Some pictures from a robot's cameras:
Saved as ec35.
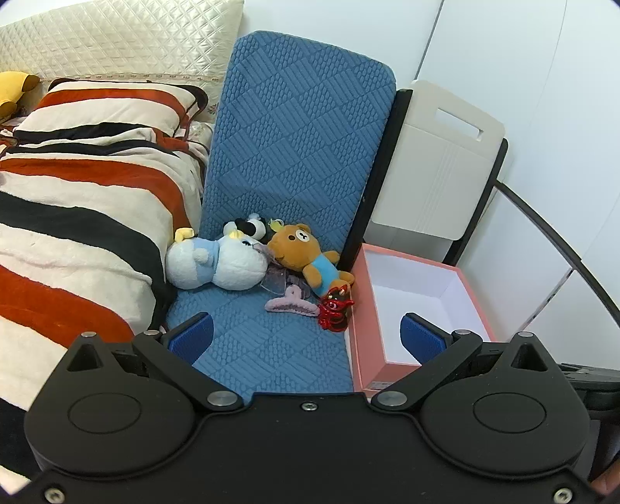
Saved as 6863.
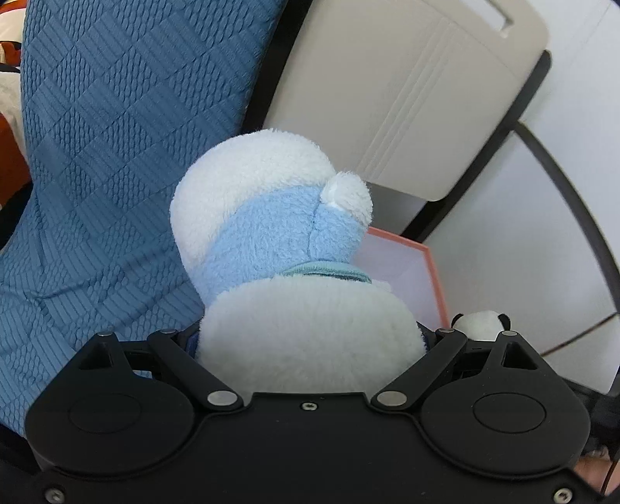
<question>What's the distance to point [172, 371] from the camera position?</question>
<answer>Around 6 cm.</answer>
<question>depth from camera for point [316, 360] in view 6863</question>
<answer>About 7 cm from the camera.</answer>
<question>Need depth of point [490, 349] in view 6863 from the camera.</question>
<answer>Looks like 7 cm.</answer>
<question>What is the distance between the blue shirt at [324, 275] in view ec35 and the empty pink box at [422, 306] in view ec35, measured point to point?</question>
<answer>Estimated: 36 cm.</answer>
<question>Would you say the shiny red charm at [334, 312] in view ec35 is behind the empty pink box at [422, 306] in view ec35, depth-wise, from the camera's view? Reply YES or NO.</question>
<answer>NO.</answer>
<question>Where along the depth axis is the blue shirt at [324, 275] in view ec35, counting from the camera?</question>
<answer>The camera is 62 cm from the blue shirt at [324, 275] in view ec35.</answer>
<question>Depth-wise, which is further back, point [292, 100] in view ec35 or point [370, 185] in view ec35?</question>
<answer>Point [370, 185] in view ec35 is more distant.</answer>
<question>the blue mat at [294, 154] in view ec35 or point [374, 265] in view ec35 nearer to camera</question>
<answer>The blue mat at [294, 154] in view ec35 is in front.</answer>
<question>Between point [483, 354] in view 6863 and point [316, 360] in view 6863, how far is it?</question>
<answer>Roughly 7 cm.</answer>
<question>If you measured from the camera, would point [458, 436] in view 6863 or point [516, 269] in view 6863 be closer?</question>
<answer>Should be point [458, 436] in view 6863.</answer>
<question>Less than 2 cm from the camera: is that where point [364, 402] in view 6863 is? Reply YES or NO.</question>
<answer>NO.</answer>
